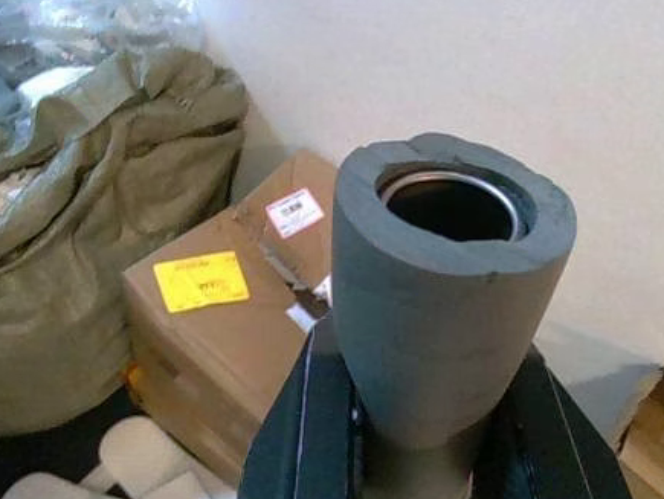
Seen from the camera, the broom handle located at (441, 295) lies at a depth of 5.9 cm.
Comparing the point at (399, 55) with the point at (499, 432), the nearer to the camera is the point at (499, 432).
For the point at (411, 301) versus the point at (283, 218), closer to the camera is the point at (411, 301).
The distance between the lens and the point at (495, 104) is 61.5 cm.
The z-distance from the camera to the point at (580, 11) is 51.2 cm.
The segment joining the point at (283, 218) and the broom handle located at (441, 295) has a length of 73.8 cm.
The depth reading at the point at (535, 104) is 58.8 cm.
